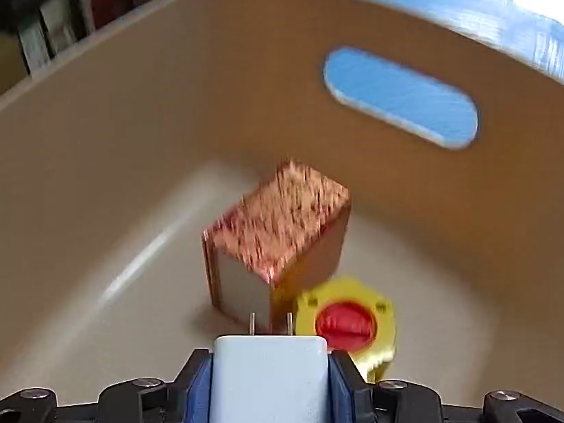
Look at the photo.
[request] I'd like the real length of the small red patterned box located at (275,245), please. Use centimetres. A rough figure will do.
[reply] 8 cm
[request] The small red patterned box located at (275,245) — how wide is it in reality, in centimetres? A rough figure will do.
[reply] 5 cm
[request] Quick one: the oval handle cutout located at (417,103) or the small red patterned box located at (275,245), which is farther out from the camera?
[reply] the oval handle cutout
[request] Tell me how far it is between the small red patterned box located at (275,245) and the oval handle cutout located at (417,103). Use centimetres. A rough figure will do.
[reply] 21 cm
